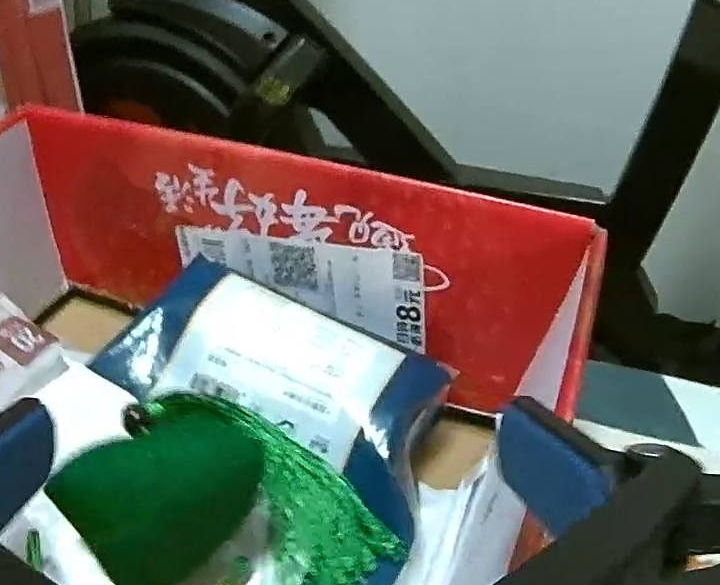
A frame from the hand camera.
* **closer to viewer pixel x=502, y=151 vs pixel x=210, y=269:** Pixel x=210, y=269.
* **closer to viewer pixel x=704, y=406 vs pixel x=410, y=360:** Pixel x=410, y=360.
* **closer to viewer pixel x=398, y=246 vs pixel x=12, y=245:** Pixel x=398, y=246.
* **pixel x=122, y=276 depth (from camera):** 15.7 inches.
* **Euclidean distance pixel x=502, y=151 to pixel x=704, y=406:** 27.4 inches.
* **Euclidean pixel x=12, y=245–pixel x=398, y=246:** 8.3 inches.
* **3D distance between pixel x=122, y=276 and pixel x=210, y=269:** 3.3 inches.
